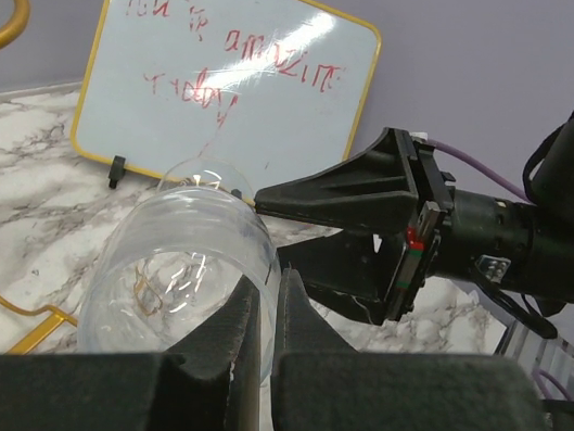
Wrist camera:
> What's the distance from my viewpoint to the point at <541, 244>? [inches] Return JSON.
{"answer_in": 9.3}
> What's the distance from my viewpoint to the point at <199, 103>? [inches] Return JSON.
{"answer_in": 21.7}
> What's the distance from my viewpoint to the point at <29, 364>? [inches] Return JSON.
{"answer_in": 1.3}
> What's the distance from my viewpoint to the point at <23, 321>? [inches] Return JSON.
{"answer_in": 15.3}
